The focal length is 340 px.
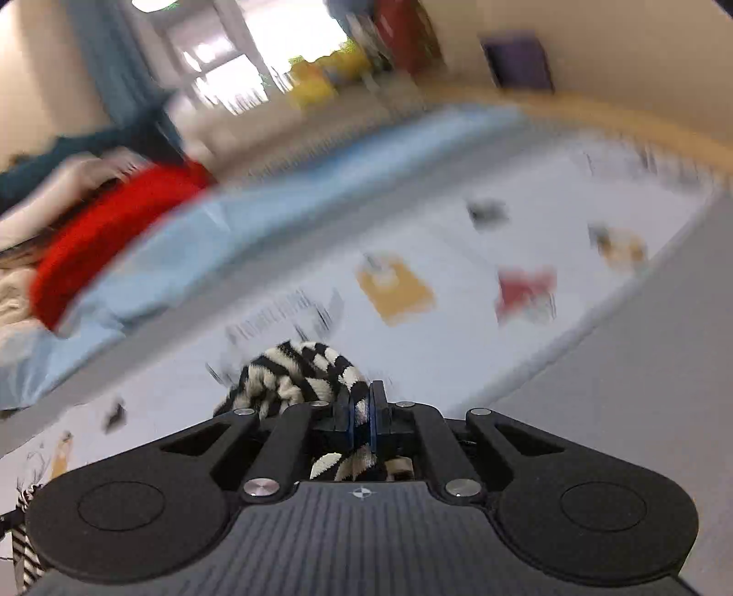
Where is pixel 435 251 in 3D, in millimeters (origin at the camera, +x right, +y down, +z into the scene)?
(98, -70, 414)

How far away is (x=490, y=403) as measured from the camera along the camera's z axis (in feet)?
0.792

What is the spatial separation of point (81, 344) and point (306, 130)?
107.1 cm

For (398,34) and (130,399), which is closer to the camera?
(130,399)

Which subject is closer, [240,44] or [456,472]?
[456,472]

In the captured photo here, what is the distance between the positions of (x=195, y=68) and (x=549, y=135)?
88.47 inches

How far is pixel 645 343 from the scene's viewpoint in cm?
20.8

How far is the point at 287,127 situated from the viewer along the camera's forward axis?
117.1 cm

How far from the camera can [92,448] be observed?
38.2 centimetres

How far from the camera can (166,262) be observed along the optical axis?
66.6cm

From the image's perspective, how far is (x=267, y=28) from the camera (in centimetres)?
164.0

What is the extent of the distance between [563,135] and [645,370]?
569 millimetres

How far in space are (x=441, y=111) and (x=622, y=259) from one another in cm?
84.6

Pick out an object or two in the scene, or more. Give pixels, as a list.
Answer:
- striped garment [298, 372]
- beige wall [619, 55]

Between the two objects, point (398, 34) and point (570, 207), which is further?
point (398, 34)

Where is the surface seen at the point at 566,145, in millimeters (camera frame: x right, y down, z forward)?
(401, -310, 511)

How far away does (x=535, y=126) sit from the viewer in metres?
0.627

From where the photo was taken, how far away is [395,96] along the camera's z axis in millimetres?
1222
